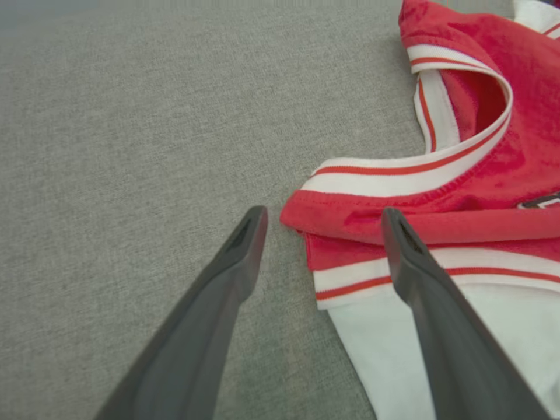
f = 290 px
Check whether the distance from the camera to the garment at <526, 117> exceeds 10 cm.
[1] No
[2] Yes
[2] Yes
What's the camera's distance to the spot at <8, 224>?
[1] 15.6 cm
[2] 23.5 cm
[1] 15.6 cm
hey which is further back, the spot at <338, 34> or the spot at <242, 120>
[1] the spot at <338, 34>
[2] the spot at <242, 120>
[1] the spot at <338, 34>
